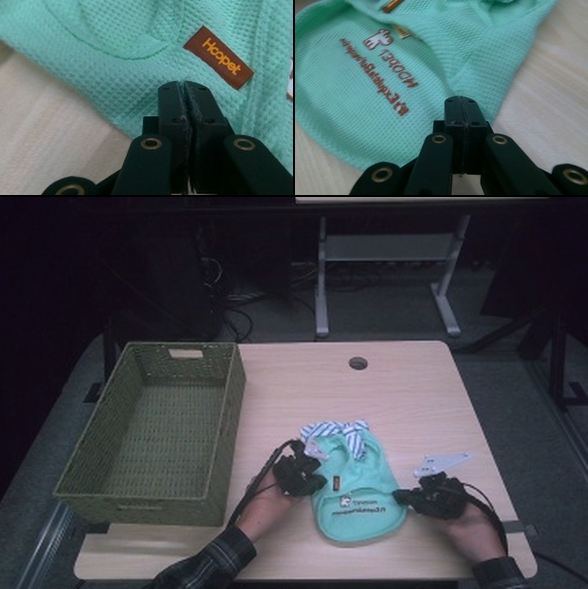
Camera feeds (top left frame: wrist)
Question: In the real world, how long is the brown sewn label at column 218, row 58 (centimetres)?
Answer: About 2.8 cm

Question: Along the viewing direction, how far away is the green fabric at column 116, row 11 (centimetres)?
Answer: About 11.0 cm

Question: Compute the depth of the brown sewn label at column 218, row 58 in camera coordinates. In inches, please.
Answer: About 4.0 in

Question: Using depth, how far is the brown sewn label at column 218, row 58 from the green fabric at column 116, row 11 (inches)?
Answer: About 1.9 in

